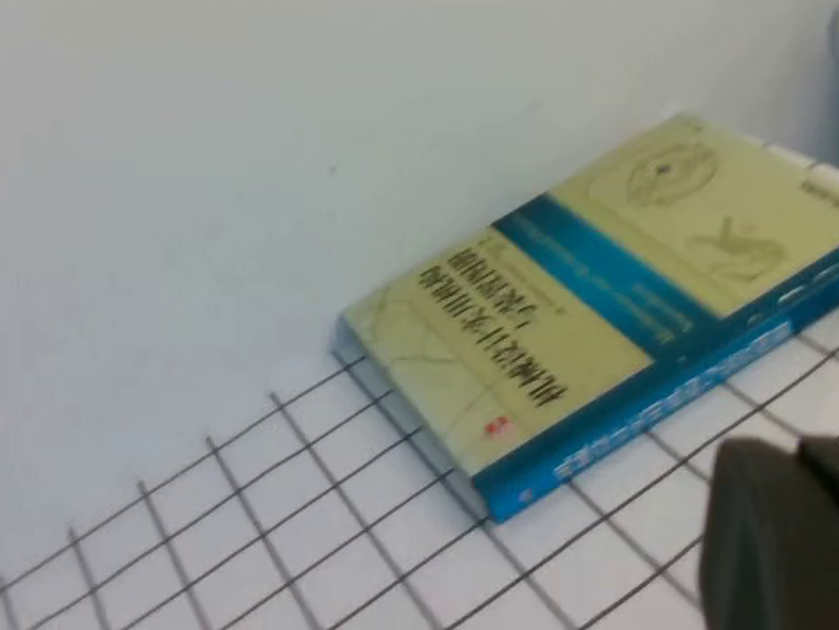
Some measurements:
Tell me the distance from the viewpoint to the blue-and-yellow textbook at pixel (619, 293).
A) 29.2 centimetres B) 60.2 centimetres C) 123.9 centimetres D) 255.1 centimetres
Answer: B)
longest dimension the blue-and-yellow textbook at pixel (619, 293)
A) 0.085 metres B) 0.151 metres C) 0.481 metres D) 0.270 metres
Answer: D)
